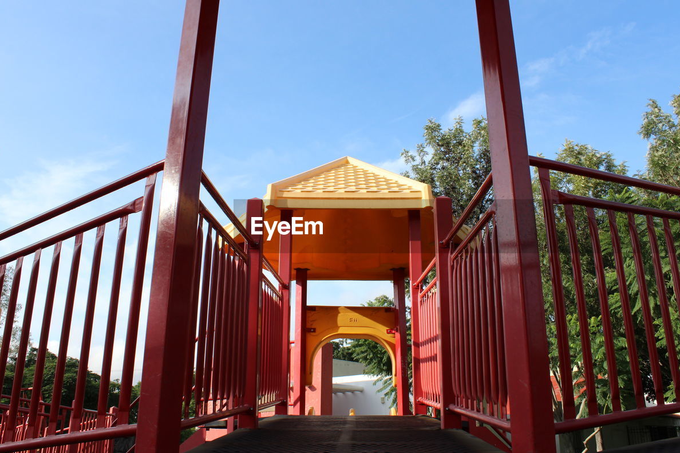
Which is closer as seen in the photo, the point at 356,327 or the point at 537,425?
the point at 537,425

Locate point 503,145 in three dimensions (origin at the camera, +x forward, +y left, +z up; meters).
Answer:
(2.13, -0.67, 0.33)

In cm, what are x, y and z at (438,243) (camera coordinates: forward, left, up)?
(369, -70, -12)

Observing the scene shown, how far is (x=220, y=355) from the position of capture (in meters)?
2.58

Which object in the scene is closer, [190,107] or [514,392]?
[514,392]

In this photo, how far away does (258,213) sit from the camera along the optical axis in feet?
13.7

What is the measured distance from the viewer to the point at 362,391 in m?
26.3

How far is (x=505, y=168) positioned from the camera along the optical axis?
2095 mm

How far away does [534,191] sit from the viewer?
16.2 meters

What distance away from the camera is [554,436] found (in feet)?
5.67

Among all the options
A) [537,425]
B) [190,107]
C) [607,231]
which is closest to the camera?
[537,425]

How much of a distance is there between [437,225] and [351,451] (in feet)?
6.45

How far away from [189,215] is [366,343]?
863 inches

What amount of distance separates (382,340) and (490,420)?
6.14 meters

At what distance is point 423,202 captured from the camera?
6.46 meters

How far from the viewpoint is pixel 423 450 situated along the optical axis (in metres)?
2.36

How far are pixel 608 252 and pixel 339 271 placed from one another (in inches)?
255

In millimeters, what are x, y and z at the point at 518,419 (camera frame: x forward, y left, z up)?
(1831, -631, -680)

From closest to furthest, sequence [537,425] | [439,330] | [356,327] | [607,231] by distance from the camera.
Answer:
1. [537,425]
2. [439,330]
3. [356,327]
4. [607,231]

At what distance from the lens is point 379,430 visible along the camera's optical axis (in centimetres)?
321

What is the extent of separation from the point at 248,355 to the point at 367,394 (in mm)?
24339

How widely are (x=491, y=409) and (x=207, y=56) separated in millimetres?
2035

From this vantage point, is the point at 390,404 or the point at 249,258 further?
the point at 390,404
